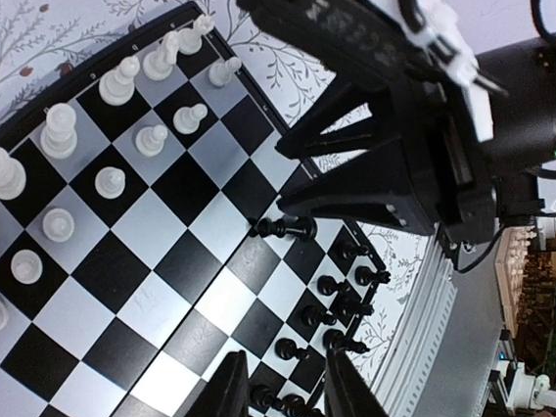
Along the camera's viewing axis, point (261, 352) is 20.8 centimeters out.
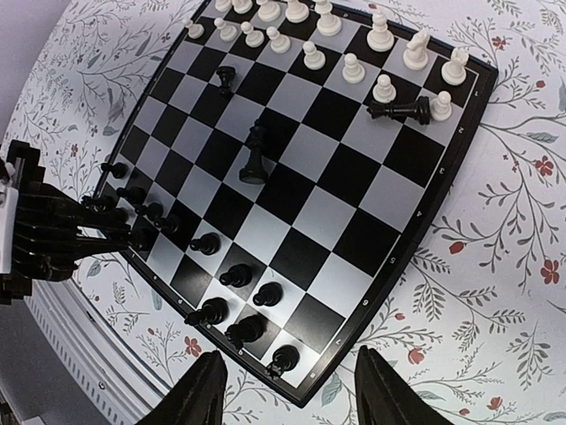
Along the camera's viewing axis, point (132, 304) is 26.2 centimeters out.
